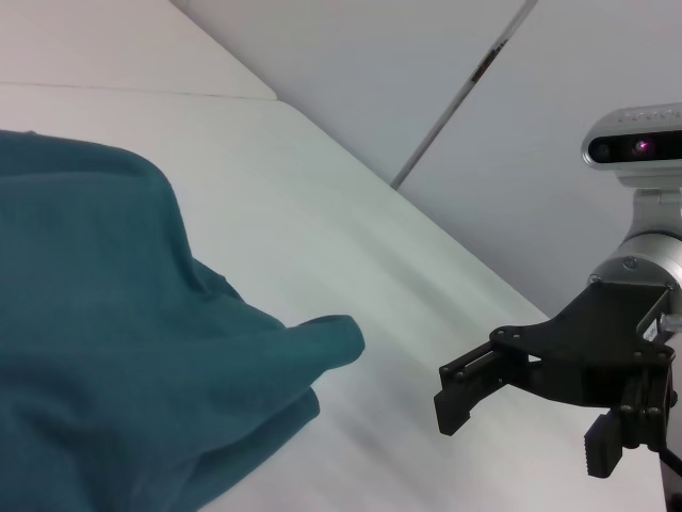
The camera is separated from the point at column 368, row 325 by 499 mm.
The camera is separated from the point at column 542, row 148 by 773 mm.
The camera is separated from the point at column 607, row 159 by 496 mm.
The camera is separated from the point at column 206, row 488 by 283 mm.
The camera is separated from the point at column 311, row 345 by 305 mm.
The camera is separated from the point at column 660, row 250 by 441 mm.
